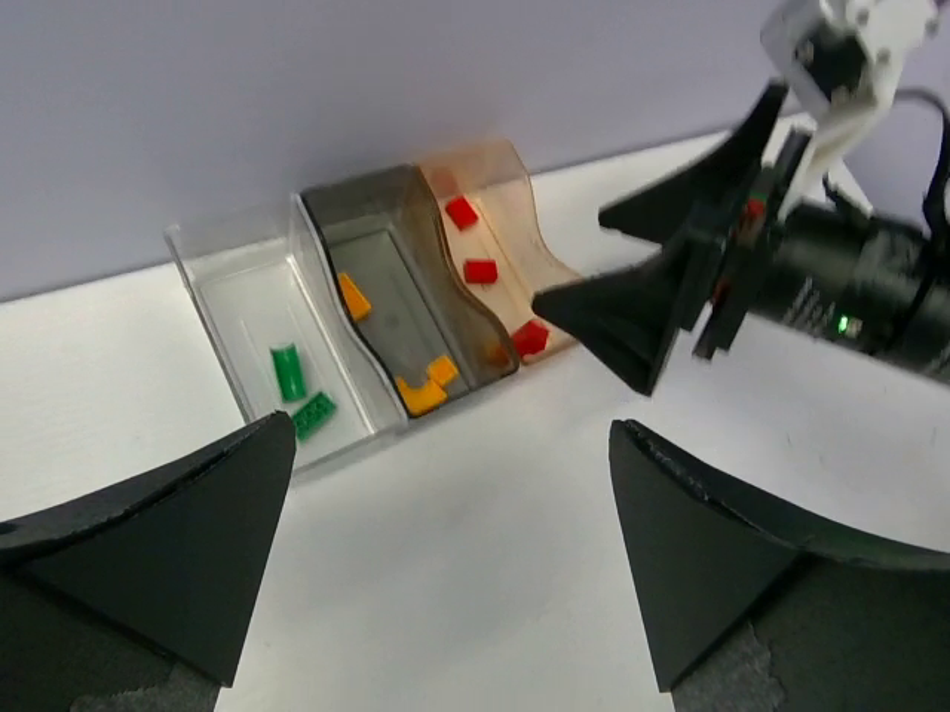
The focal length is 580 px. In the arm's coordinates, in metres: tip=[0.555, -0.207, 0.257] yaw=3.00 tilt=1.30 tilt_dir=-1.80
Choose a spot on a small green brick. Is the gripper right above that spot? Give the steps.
Small green brick: pixel (318, 411)
Going straight down, the gripper lands at: (351, 531)
Error right in the picture ≈ -0.028 m
Error up in the picture ≈ 0.071 m
Picture right, in the arm's axes = (cos(yaw), sin(yaw)) = (cos(3.00), sin(3.00)) = (-0.990, 0.141)
Picture up, in the arm's axes = (-sin(yaw), cos(yaw)) = (-0.141, -0.990)
Move = error right × picture right + error up × picture up = -0.028 × (-0.990, 0.141) + 0.071 × (-0.141, -0.990) = (0.018, -0.074) m
Target = tip + move = (0.555, -0.207) + (0.018, -0.074) = (0.573, -0.281) m
Distance to move = √(0.018² + (-0.074)²) = 0.076 m
Lined up (within 0.02 m)? 0.076 ≥ 0.02, so no
